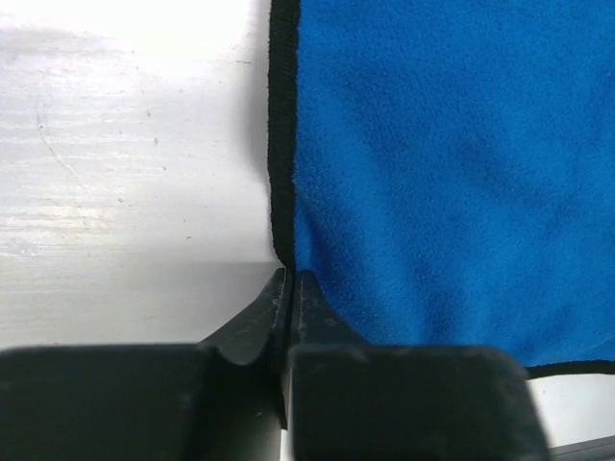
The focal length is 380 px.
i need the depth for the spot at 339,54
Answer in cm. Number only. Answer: 12.3
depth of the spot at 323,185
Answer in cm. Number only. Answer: 13.4
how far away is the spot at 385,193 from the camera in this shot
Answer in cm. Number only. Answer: 14.4
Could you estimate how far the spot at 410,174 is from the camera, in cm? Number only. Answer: 14.4
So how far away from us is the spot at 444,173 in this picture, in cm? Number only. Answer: 14.7
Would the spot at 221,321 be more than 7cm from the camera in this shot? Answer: yes
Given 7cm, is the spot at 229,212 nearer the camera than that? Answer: no
